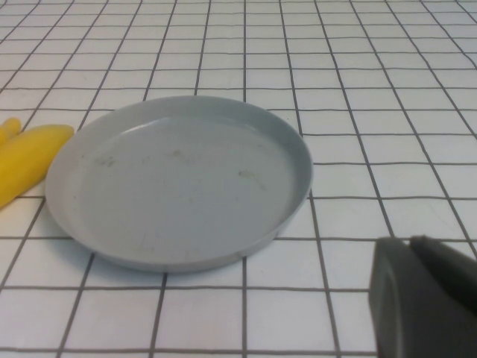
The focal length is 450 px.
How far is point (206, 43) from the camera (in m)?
0.571
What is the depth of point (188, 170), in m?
0.366
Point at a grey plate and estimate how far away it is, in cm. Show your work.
Location: (179, 186)
Edge pixels: (45, 192), (311, 176)
Size in the image = sqrt((311 - 45)^2 + (192 - 176)^2) = 266 px
Real size: about 19.3 cm
Distance = focal length * real size / size in the image = 450 * 19.3 / 266 = 32.7 cm
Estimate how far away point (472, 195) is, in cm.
35.2
